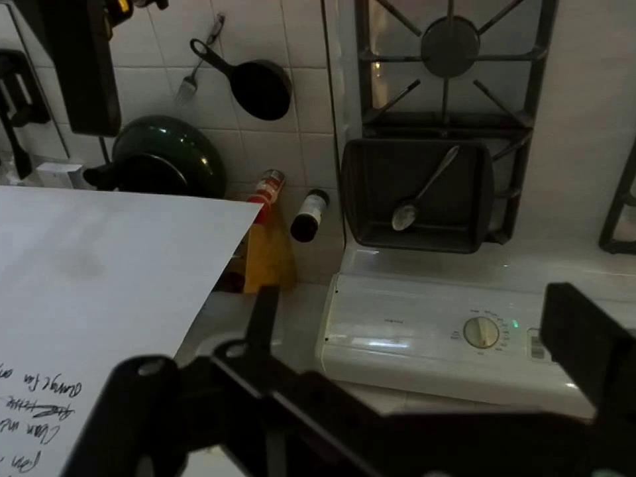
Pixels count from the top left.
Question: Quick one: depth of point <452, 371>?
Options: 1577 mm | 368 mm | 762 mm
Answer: 762 mm

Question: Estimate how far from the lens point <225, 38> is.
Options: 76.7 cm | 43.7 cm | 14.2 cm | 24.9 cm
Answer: 76.7 cm

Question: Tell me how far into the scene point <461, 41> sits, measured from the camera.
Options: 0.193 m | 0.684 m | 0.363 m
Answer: 0.684 m

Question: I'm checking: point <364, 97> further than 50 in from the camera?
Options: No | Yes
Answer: No

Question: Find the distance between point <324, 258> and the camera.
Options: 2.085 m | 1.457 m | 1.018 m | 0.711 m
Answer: 1.018 m

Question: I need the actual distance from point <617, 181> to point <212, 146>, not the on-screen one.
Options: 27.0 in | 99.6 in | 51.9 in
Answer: 27.0 in

